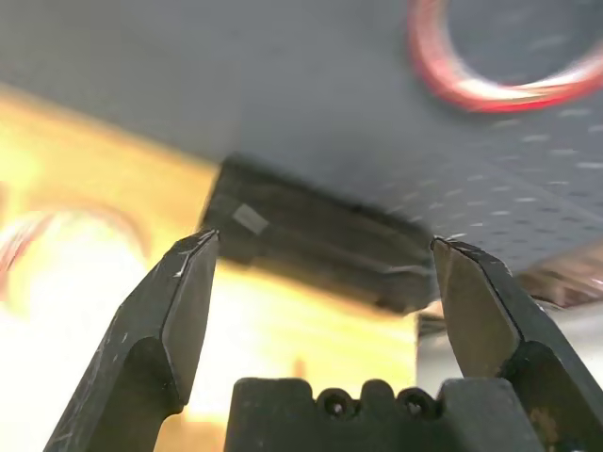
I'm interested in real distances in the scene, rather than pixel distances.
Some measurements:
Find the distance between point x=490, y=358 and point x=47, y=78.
About 0.312 m.
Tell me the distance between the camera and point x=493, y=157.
About 0.262 m.
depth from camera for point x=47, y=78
About 0.262 m.
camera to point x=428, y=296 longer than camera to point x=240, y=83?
Yes.
